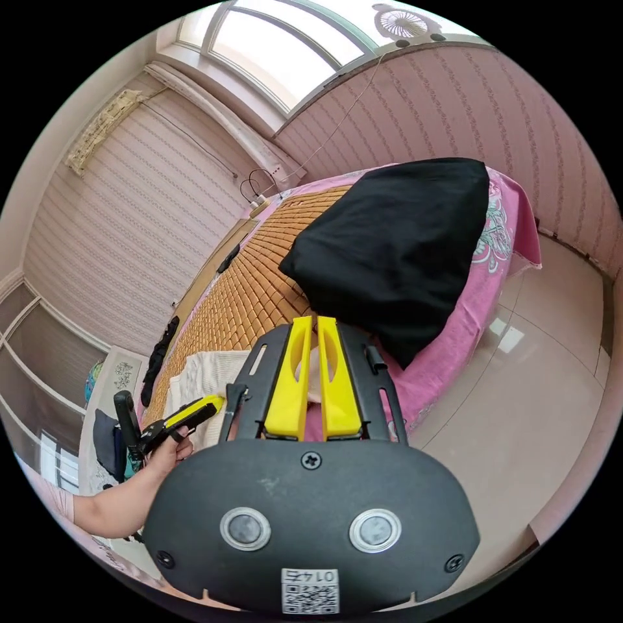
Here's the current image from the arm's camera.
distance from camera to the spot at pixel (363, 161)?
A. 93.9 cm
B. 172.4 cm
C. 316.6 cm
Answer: A. 93.9 cm
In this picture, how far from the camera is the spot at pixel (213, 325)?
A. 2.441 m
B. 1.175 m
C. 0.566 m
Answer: C. 0.566 m
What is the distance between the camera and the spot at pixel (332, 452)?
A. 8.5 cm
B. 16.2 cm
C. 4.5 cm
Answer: C. 4.5 cm
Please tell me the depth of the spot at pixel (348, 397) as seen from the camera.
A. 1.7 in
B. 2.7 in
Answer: B. 2.7 in
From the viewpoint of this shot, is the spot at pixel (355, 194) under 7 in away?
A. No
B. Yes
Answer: A. No
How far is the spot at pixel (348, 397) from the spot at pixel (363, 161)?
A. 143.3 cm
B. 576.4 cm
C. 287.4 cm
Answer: A. 143.3 cm
